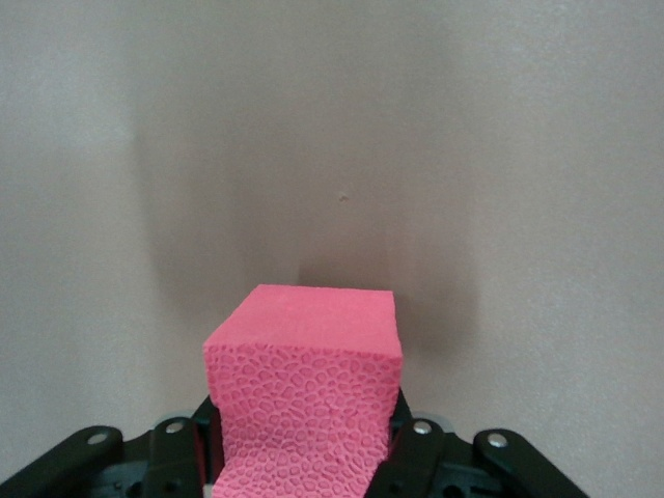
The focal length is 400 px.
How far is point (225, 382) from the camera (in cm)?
12.3
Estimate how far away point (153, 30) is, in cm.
19.3
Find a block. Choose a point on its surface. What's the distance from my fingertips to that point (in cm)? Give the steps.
Where the fingertips would meet: pixel (310, 405), depth ≈ 16.4 cm
Block: pixel (303, 362), depth ≈ 12.0 cm
Forward = object depth - fingertip depth = 12.0 - 16.4 = -4.4 cm
Right of the fingertips ≈ 0.1 cm
Down from the fingertips ≈ -3.0 cm
Straight-line distance = √(forward² + right² + down²) = √((-4.4)² + 0.1² + (-3.0)²) = 5.3 cm
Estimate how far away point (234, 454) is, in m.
0.128
